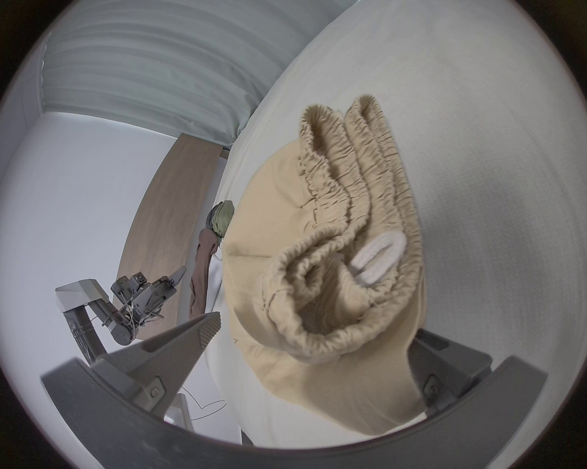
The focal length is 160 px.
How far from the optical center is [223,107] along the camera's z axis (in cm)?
90.2

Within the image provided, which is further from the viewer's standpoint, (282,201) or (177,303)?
(177,303)

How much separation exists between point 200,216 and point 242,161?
2.004 ft

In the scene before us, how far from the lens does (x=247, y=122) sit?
3.338ft

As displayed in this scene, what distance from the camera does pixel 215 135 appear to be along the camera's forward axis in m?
1.113

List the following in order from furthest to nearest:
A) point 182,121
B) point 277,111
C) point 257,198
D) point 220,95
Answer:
point 182,121 > point 220,95 > point 277,111 > point 257,198

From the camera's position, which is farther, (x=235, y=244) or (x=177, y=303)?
(x=177, y=303)

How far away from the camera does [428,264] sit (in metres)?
0.064

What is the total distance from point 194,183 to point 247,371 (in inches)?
46.34

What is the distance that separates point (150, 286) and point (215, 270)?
16.7 cm

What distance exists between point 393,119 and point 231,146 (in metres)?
1.442

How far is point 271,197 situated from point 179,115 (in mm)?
1460

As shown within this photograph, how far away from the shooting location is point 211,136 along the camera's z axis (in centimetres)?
110.3

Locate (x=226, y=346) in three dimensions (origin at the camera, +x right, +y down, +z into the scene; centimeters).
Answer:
(-13.4, 22.4, 26.6)

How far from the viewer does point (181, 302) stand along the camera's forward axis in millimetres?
740

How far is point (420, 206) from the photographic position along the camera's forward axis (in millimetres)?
73

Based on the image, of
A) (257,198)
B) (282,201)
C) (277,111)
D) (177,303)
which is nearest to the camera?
(282,201)

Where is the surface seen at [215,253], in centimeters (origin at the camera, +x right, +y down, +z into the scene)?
(-21.8, 5.2, 41.7)

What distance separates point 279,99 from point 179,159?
97.9 cm

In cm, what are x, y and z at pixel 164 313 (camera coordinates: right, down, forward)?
(-70.0, 42.4, 66.3)

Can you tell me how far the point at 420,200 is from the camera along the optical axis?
0.242ft

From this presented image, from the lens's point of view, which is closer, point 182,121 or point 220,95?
point 220,95

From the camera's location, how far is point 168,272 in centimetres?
74.5
